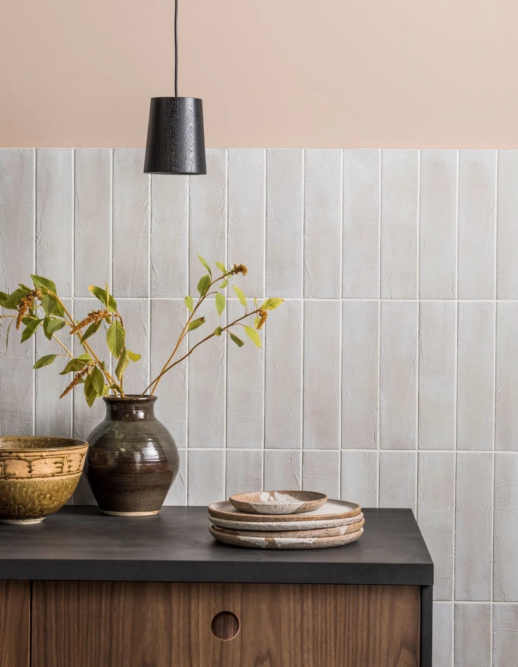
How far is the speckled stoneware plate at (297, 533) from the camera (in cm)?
229.0
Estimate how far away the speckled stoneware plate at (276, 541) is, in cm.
228.0
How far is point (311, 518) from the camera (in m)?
2.312
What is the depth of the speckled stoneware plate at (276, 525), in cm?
228.9
